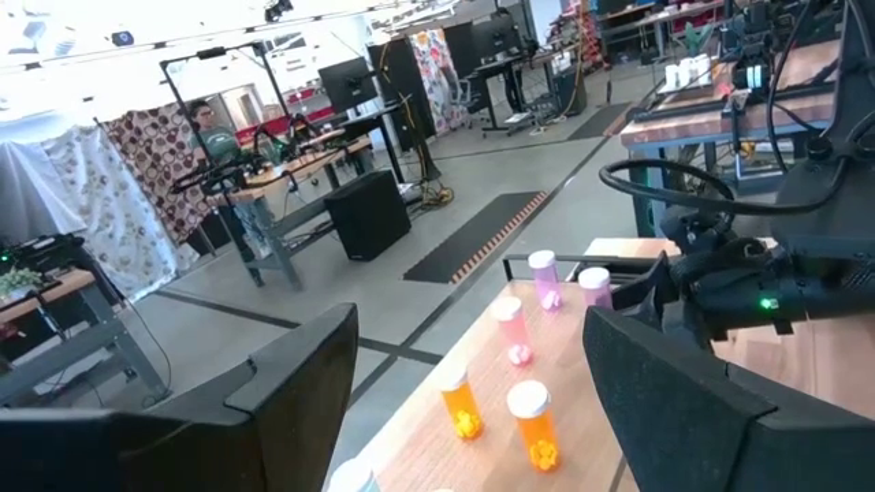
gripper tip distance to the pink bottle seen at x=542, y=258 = 0.363m
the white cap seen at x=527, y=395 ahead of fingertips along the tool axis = 0.143m
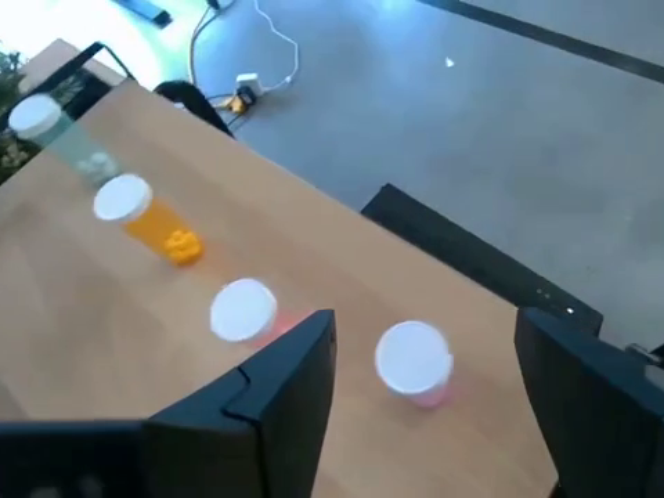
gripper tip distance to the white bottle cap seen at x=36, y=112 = 0.275m
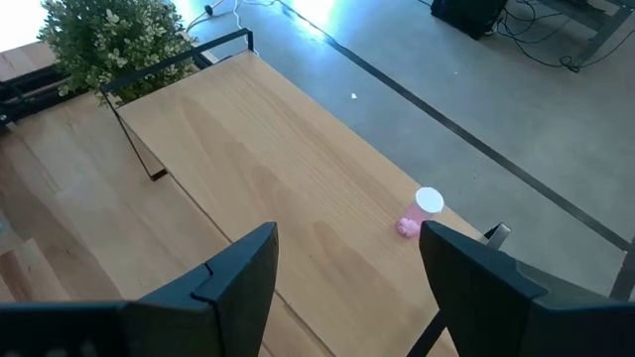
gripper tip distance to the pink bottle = 0.191m
